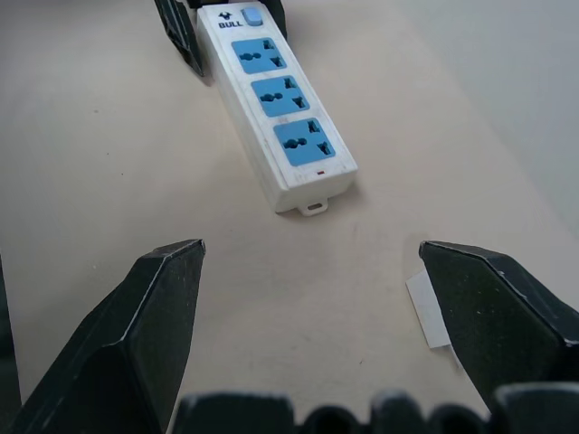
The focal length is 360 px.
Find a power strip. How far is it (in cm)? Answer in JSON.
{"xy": [302, 162], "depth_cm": 23.1}
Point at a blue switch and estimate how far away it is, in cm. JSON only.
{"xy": [251, 14], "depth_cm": 27.9}
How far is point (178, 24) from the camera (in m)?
0.279
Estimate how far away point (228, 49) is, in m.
0.261
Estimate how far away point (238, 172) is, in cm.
25.6
